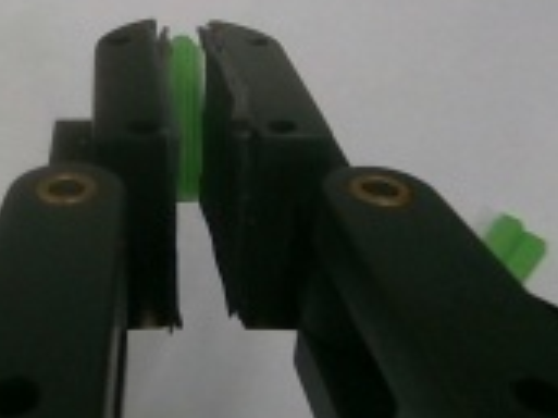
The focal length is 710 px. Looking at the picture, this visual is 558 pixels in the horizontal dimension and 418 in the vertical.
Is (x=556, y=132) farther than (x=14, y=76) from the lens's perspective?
Yes

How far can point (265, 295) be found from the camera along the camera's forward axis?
91 millimetres

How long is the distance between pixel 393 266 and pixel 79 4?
4.60 inches

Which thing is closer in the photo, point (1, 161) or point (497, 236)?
point (1, 161)

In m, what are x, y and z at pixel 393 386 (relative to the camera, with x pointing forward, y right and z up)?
(0.068, 0.010, -0.016)

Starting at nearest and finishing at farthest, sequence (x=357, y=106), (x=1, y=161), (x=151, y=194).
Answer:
1. (x=151, y=194)
2. (x=1, y=161)
3. (x=357, y=106)

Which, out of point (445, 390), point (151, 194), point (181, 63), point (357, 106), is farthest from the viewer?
point (357, 106)

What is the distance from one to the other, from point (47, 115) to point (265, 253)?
0.274 feet

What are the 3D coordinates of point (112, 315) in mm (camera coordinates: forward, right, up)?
(61, -15, -9)

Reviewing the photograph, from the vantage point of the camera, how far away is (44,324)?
0.058m

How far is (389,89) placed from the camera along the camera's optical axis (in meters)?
0.182

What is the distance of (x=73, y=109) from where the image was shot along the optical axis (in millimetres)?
153

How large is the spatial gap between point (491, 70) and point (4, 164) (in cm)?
12.5

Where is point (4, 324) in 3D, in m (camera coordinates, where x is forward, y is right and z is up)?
(0.057, -0.023, -0.010)

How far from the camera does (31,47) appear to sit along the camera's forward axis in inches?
5.98

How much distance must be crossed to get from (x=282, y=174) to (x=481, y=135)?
116 millimetres

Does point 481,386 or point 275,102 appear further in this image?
point 275,102

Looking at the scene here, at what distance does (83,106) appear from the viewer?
15.4 centimetres

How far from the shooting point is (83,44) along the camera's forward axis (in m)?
0.156

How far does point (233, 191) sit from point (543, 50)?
0.464ft

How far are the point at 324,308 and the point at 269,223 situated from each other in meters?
0.012

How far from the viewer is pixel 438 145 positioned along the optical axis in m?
0.183

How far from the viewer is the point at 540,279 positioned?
7.28 inches
